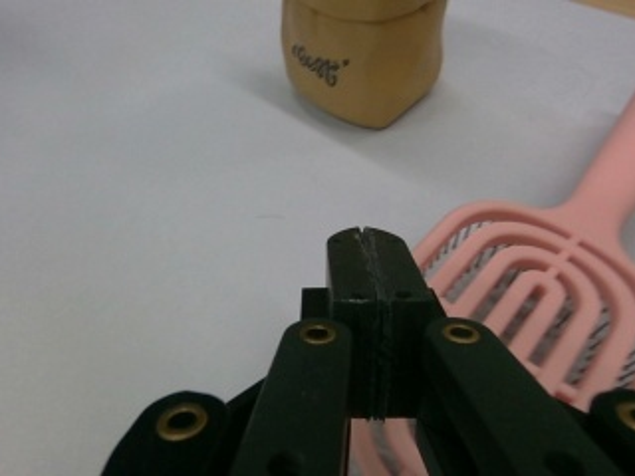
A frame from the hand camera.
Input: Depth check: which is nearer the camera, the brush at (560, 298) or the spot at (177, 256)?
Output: brush at (560, 298)
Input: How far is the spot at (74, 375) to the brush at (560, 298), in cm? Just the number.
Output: 17.3
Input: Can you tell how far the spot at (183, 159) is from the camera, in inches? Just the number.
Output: 8.9
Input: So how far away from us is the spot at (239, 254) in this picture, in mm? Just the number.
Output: 187
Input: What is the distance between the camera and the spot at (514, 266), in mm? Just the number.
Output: 144
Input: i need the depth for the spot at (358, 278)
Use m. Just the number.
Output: 0.085
